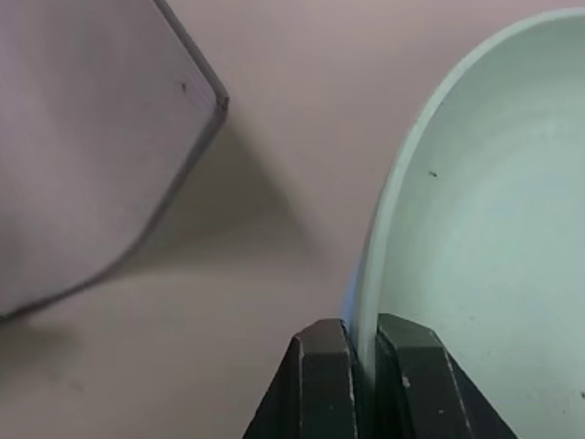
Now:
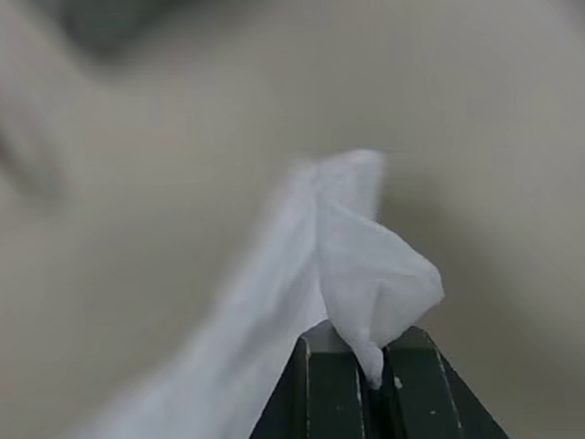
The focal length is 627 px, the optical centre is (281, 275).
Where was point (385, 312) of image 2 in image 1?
moved
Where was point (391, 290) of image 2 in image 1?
moved
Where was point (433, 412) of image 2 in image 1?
on the gripper
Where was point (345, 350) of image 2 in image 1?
on the gripper
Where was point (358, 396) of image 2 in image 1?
on the gripper
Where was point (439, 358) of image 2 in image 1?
on the gripper
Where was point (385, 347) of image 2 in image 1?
on the gripper
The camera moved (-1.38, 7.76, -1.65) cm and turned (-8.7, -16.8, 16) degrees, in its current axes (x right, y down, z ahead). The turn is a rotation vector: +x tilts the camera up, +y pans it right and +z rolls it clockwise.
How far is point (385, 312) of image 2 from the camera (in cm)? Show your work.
Match in image 1: it moved, so can't triangulate
Estimated depth ≈ 8.5 cm
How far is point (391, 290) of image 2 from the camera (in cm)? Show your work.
Match in image 1: it moved, so can't triangulate
Estimated depth ≈ 8.8 cm
